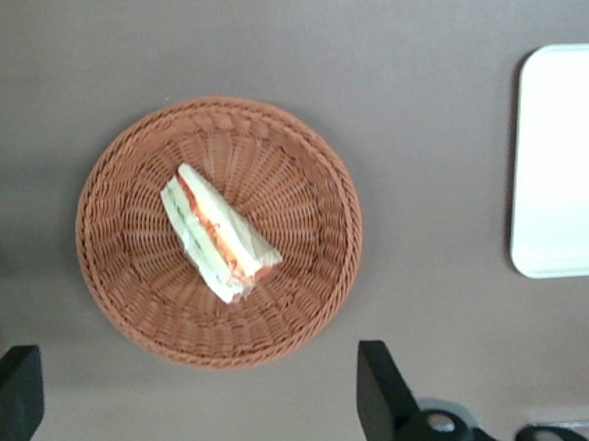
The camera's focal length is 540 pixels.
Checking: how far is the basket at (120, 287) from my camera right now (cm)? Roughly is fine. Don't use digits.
fifty-eight centimetres
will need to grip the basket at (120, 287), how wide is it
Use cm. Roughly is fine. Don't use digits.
twenty-nine centimetres
